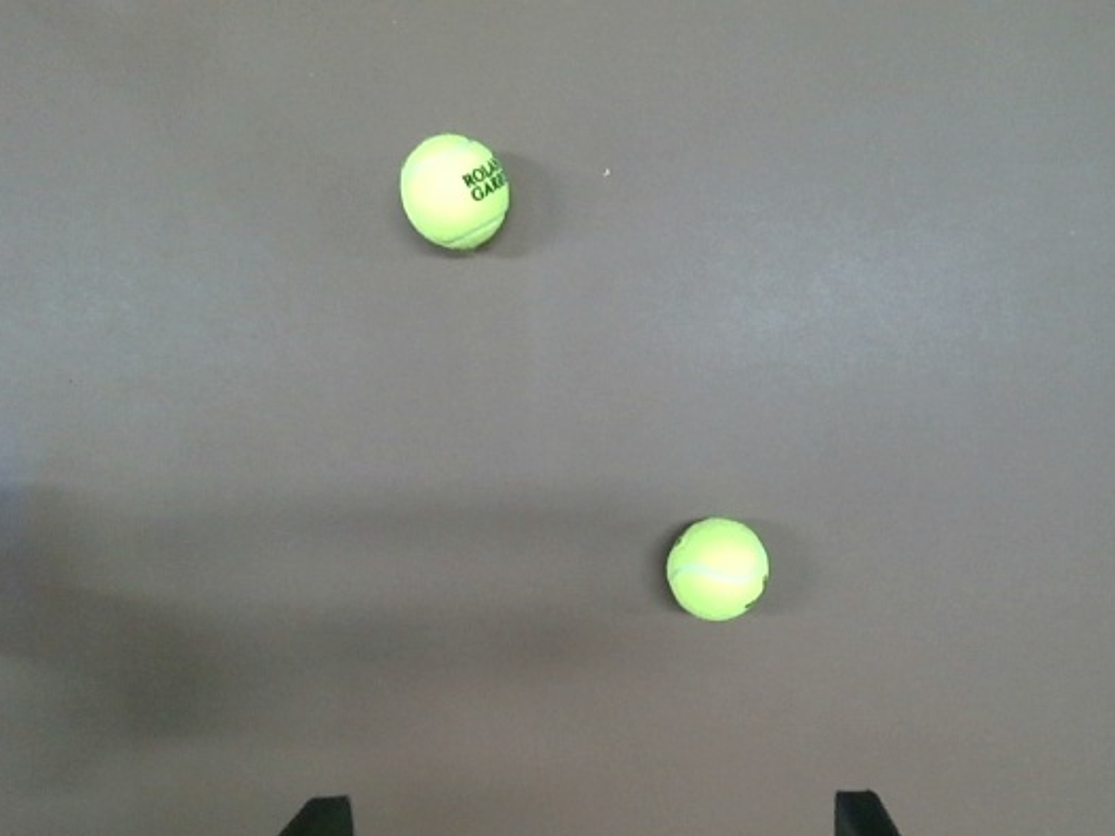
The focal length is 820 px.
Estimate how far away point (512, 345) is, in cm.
57.0
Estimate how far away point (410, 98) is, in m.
0.548
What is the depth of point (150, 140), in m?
0.558
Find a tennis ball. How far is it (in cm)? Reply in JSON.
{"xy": [455, 184], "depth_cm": 49.6}
